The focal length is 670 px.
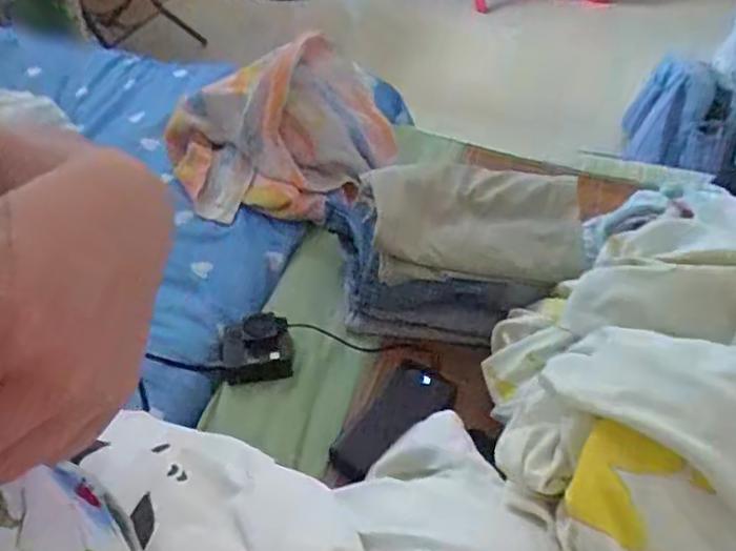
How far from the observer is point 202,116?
1062 mm

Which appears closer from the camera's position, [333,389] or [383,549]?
[383,549]

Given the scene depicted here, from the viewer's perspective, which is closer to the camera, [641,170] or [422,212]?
[422,212]

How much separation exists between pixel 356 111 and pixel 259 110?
0.15 m

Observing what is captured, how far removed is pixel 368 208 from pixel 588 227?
13.84 inches

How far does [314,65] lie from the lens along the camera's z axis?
101.1cm

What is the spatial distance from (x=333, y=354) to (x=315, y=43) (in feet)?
1.81

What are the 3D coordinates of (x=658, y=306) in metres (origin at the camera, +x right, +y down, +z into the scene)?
(0.269, 0.029, 0.616)

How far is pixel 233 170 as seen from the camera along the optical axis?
102.3 centimetres

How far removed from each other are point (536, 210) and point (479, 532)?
0.49 meters

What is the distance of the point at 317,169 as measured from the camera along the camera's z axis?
1.01 metres

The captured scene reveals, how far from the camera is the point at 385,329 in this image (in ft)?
2.75

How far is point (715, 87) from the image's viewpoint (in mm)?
1827

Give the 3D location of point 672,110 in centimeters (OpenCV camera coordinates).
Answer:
(88.7, -47.9, 193.9)

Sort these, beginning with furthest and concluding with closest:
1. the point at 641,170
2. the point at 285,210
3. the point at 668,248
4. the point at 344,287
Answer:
the point at 641,170 → the point at 285,210 → the point at 344,287 → the point at 668,248

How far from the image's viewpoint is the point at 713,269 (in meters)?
0.59

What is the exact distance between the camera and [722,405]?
428 mm

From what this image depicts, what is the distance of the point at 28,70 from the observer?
1372mm

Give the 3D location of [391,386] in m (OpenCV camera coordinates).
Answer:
(0.027, 0.128, 0.765)

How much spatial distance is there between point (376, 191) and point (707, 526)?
21.89 inches

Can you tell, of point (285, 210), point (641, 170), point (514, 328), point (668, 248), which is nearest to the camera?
point (668, 248)

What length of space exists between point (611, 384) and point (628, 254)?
0.811 feet

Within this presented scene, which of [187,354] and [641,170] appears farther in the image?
[641,170]
